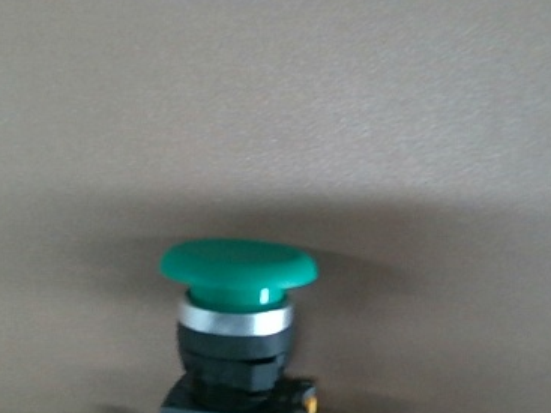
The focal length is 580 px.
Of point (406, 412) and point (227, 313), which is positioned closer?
point (227, 313)

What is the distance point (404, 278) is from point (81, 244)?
0.313 feet

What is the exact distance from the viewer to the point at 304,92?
16.4 cm

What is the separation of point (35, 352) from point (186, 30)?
0.107 meters

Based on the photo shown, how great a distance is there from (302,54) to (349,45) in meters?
0.013

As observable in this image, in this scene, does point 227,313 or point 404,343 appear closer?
point 227,313

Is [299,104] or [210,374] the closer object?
[210,374]

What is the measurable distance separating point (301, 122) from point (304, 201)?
0.073 ft

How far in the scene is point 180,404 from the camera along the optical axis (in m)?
0.142

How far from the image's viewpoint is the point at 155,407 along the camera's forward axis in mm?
173

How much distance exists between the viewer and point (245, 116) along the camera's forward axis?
16.6cm

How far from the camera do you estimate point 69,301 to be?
0.175 metres

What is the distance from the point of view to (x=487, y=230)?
158 millimetres

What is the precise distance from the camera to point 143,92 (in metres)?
0.170

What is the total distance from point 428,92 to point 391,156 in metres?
0.020

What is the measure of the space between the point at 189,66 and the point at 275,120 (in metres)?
0.029

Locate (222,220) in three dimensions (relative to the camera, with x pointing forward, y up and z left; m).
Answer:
(0.168, -0.004, 0.015)

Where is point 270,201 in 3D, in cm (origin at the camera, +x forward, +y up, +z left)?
(16.6, 0.1, 0.1)

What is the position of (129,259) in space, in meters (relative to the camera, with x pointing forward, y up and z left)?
(0.172, -0.016, 0.043)

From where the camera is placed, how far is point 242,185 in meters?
0.167

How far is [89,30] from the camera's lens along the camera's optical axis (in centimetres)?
17.2
